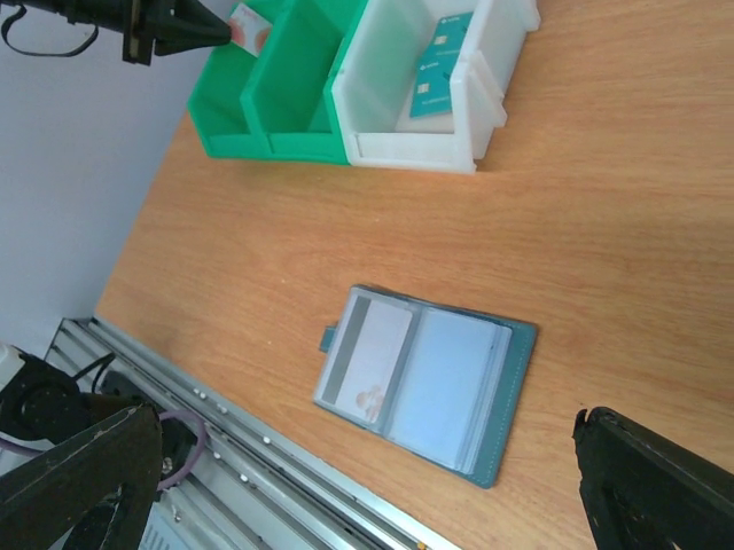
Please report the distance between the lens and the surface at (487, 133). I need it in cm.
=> 34.1 centimetres.
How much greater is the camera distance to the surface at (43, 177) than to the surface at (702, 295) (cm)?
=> 39.6 centimetres.
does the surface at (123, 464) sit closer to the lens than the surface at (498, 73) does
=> Yes.
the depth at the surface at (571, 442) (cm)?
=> 25.5 centimetres.
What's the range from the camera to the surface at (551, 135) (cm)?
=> 32.5 centimetres.
